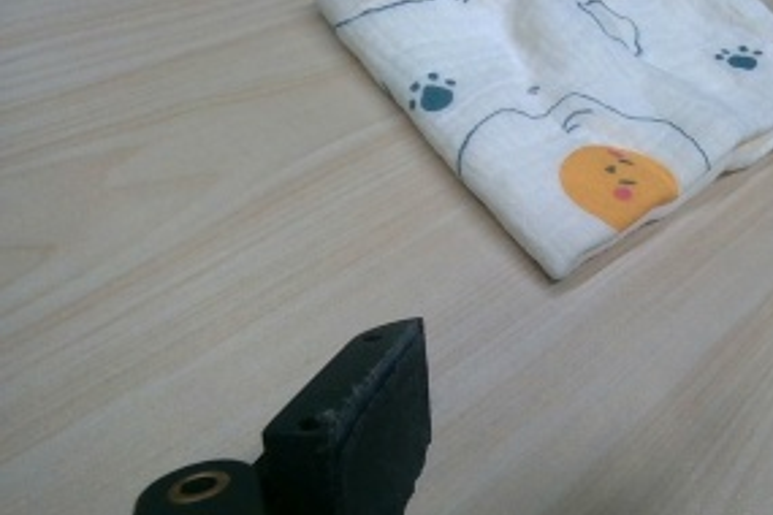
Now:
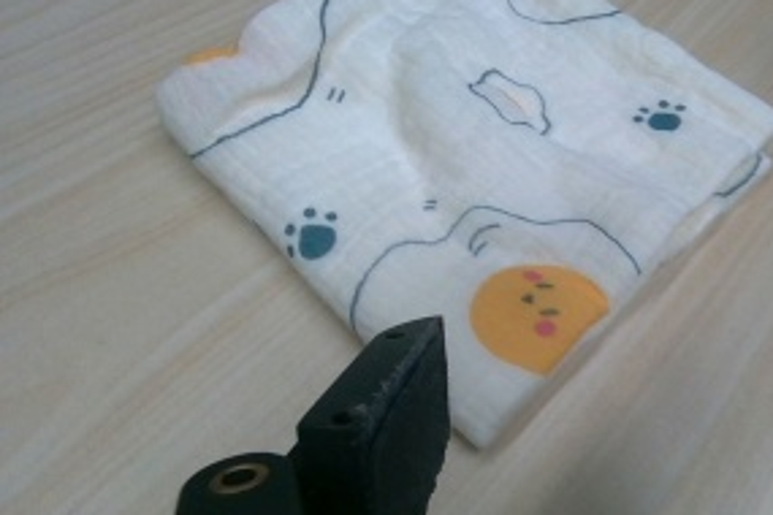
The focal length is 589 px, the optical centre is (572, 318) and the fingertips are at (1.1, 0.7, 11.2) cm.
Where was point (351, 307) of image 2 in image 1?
[460, 150]
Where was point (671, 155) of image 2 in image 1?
[745, 89]
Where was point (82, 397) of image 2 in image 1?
[227, 188]
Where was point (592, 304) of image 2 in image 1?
[665, 186]
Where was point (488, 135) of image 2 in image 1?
[591, 41]
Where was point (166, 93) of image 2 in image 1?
out of view
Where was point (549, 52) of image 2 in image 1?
out of view
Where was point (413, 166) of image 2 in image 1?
[521, 60]
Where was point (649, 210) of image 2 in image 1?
[723, 118]
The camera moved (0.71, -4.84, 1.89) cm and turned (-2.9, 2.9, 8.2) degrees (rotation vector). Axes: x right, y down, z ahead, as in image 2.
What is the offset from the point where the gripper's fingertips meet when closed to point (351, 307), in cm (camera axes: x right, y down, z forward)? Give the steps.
Match in image 1: (460, 150)
Lens distortion: small
Without the rotation = (460, 150) rotated by (2.9, -2.9, -8.2) degrees = (401, 136)
Parallax in y = 136 - 307 = -171 px
Pixels from centre = 136 - 318 = -182 px
Depth = (focal length · move down - pixels from centre · move ahead) / parallax = (589 · (-4.84) - (-182) · 1.89) / (-171) = (-2850.76 - (-343.98)) / (-171) = -2506.78 / (-171) = 14.7 cm
Right of the camera = (x - centre x) · depth / focal length = (351 - 572) · 14.7 / 589 = -5.5 cm
Down from the camera = (y - centre y) · depth / focal length = (307 - 318) · 14.7 / 589 = -0.3 cm
Offset = (right, down, depth) - fingertips = (-5.5, -0.3, 14.7) - (1.1, 0.7, 11.2) = (-6.6, -1.0, 3.5) cm
Between the fingers? no
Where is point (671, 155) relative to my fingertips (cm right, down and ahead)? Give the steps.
Match in image 1: (745, 89)
Lens distortion: small
Without the rotation = (745, 89) rotated by (2.9, -2.9, -8.2) degrees = (680, 36)
Parallax in y = 36 - 155 = -119 px
Pixels from centre = 36 - 318 = -282 px
Depth = (focal length · move down - pixels from centre · move ahead) / parallax = (589 · (-4.84) - (-282) · 1.89) / (-119) = (-2850.76 - (-532.98)) / (-119) = -2317.78 / (-119) = 19.5 cm
Right of the camera = (x - centre x) · depth / focal length = (671 - 572) · 19.5 / 589 = 3.3 cm
Down from the camera = (y - centre y) · depth / focal length = (155 - 318) · 19.5 / 589 = -5.4 cm
Offset = (right, down, depth) - fingertips = (3.3, -5.4, 19.5) - (1.1, 0.7, 11.2) = (2.2, -6.1, 8.3) cm
Between the fingers? no
